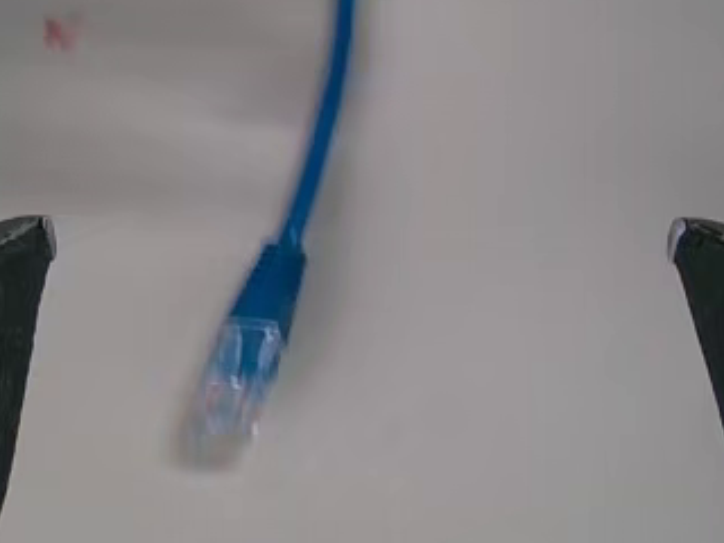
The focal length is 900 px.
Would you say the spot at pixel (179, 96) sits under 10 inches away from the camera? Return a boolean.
True
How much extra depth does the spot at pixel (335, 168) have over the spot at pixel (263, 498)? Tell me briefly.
Roughly 1.5 inches farther from the camera.
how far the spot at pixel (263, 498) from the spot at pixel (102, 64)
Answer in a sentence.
I get 4.2 inches.
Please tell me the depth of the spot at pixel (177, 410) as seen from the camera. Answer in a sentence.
The spot at pixel (177, 410) sits about 6.2 inches away.
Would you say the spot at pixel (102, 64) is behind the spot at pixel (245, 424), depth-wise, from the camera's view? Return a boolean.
True
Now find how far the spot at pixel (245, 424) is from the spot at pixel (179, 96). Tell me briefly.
Estimated: 3.1 inches.
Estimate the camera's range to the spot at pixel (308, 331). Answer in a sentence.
I'd estimate 6.7 inches.
